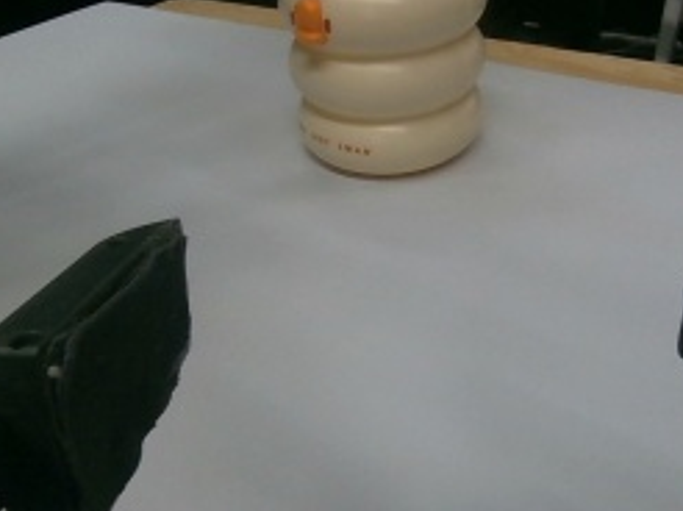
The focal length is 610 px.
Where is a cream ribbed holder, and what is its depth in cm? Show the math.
Pixel: (390, 48)
Opposite edges: (290, 58), (481, 58)
Apparent size = 481 - 290 = 191 px
Real size: about 9.4 cm
Depth = focal length * real size / apparent size = 610 * 9.4 / 191 = 30.0 cm
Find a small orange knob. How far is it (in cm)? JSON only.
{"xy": [312, 23], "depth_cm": 26.9}
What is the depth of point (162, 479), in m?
0.185
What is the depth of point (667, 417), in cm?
18.9
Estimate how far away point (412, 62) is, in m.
0.280
